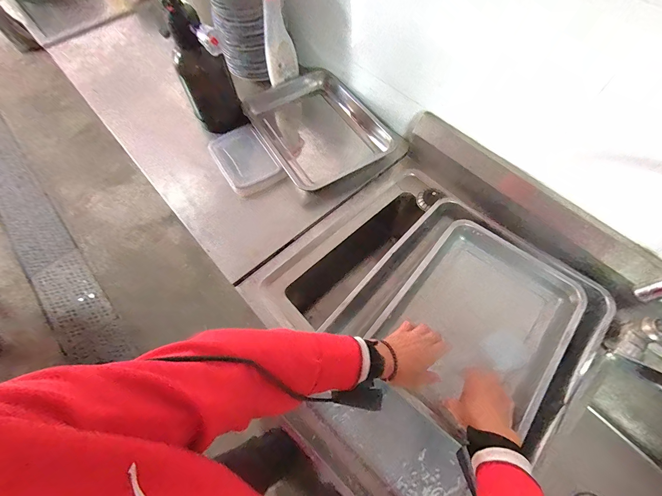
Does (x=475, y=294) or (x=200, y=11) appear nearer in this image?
(x=475, y=294)

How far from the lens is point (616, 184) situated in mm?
591

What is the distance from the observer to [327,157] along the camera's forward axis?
33.72 inches

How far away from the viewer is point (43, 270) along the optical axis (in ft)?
4.918

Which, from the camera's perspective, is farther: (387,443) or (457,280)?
(457,280)

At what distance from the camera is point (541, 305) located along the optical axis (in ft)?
1.968

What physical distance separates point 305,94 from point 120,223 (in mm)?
1282

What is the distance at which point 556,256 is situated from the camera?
636mm

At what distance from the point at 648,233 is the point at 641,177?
0.112m

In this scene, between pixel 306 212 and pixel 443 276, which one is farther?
pixel 306 212

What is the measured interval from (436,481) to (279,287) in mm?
441

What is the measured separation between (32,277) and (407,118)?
1.885 meters

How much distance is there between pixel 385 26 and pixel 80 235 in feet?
5.729

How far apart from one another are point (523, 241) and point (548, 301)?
0.137 meters

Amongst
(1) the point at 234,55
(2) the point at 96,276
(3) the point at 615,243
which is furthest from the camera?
(2) the point at 96,276

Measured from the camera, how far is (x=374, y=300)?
2.065 ft

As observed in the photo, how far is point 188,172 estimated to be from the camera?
0.797 metres

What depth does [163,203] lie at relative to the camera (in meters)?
1.787

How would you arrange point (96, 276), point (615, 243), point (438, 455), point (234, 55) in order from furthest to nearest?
1. point (96, 276)
2. point (234, 55)
3. point (615, 243)
4. point (438, 455)

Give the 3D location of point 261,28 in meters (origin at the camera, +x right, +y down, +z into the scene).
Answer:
(-0.188, -0.590, 0.809)

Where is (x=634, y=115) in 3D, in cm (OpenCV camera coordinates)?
(62.1, -27.1, 61.6)

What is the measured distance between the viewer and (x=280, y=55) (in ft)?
2.783

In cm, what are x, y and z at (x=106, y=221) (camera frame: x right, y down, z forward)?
(-119.3, -14.3, 159.6)
